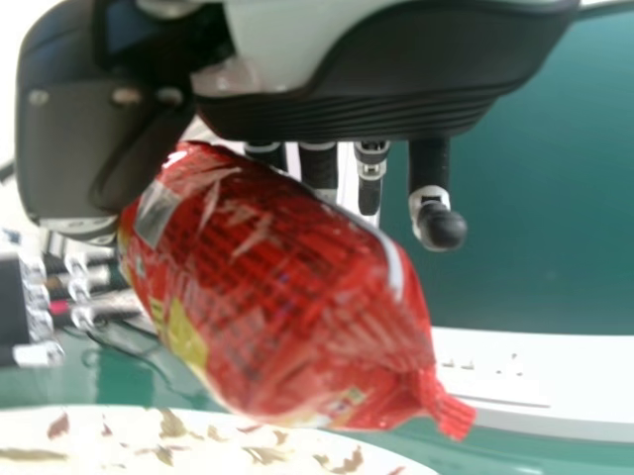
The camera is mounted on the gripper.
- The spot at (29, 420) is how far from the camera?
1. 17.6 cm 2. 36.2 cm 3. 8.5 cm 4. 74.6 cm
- 1. 17.6 cm
